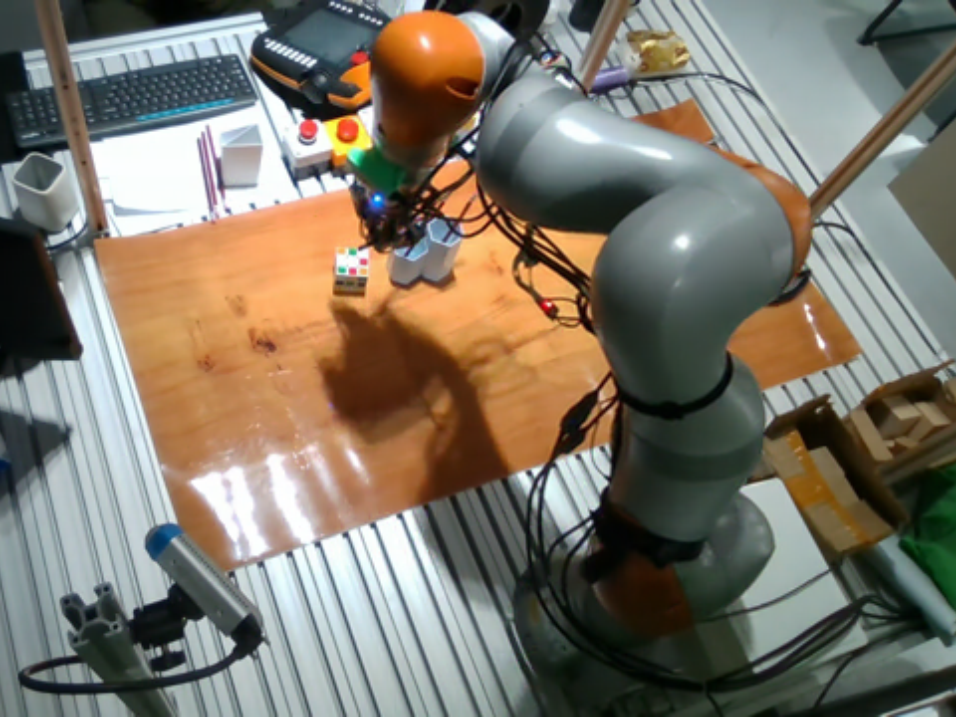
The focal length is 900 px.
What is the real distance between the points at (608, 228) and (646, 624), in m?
0.419
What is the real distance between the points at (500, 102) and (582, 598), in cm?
54.7
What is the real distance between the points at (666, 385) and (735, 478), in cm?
15.6
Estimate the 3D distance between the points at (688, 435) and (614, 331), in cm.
14.5
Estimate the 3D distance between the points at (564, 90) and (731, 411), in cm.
35.1
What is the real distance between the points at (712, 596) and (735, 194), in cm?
43.0
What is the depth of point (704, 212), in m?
0.764
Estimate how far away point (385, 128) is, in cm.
107.0
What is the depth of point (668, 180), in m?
0.832
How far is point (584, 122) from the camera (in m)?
0.862
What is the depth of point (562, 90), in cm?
89.8
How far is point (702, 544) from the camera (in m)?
0.914
